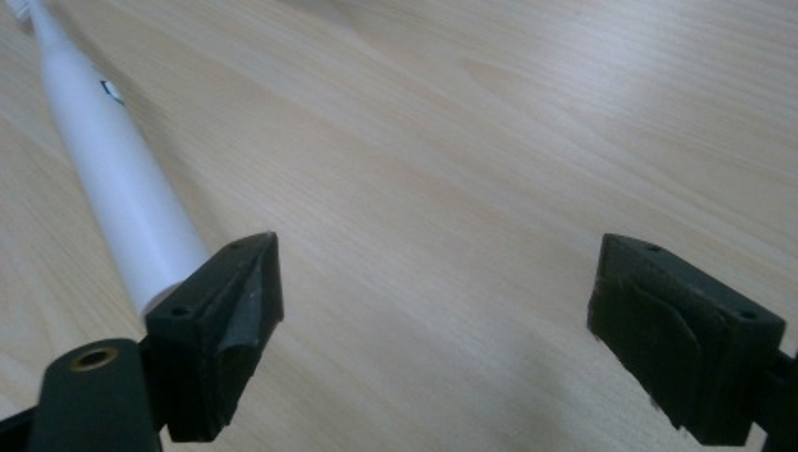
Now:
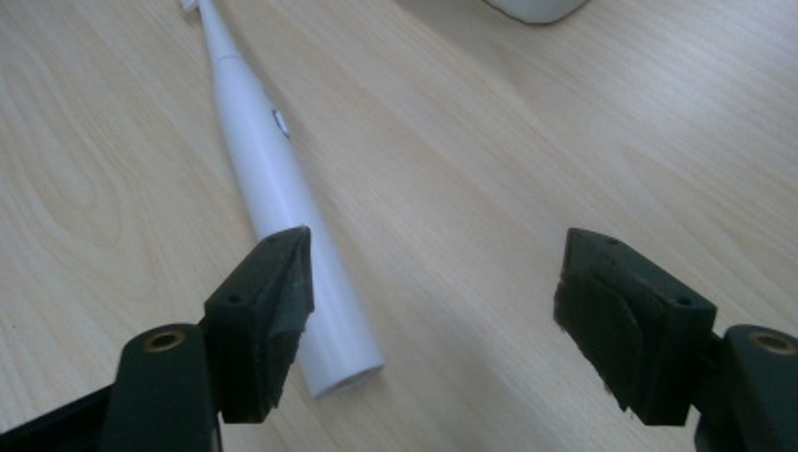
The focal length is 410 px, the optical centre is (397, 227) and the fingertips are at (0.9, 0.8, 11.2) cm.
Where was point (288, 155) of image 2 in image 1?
[125, 123]
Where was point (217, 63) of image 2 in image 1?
[45, 51]
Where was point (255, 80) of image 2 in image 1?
[82, 58]
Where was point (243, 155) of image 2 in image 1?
[73, 126]
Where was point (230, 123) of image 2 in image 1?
[59, 101]
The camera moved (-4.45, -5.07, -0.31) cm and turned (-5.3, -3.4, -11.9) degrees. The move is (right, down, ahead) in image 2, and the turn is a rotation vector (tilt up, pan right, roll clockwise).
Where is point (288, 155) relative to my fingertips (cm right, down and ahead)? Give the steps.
In image 1: (125, 123)
Lens distortion: small
With the camera's turn undone = (125, 123) rotated by (5.3, 3.4, 11.9) degrees = (181, 34)
Parallax in y = 34 - 155 = -121 px
Pixels from centre = 34 - 227 = -193 px
Depth = (focal length * move down - pixels from centre * move ahead) / parallax = (410 * (-5.07) - (-193) * (-0.31)) / (-121) = (-2078.7 - 59.83) / (-121) = -2138.53 / (-121) = 17.7 cm
Right of the camera = (x - centre x) * depth / focal length = (288 - 397) * 17.7 / 410 = -4.7 cm
Down from the camera = (y - centre y) * depth / focal length = (155 - 227) * 17.7 / 410 = -3.1 cm
From the fingertips = (right, down, depth) - fingertips = (-4.7, -3.1, 17.7) - (0.9, 0.8, 11.2) = (-5.6, -3.9, 6.5) cm
Between the fingers? no
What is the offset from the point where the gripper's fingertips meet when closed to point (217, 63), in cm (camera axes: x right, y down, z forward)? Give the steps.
In image 1: (45, 51)
Lens distortion: small
With the camera's turn undone = (45, 51) rotated by (5.3, 3.4, 11.9) degrees = (115, -55)
Parallax in y = -55 - 63 = -118 px
Pixels from centre = -55 - 227 = -282 px
Depth = (focal length * move down - pixels from centre * move ahead) / parallax = (410 * (-5.07) - (-282) * (-0.31)) / (-118) = (-2078.7 - 87.42) / (-118) = -2166.12 / (-118) = 18.4 cm
Right of the camera = (x - centre x) * depth / focal length = (217 - 397) * 18.4 / 410 = -8.1 cm
Down from the camera = (y - centre y) * depth / focal length = (63 - 227) * 18.4 / 410 = -7.4 cm
From the fingertips = (right, down, depth) - fingertips = (-8.1, -7.4, 18.4) - (0.9, 0.8, 11.2) = (-9.0, -8.2, 7.2) cm
Between the fingers? no
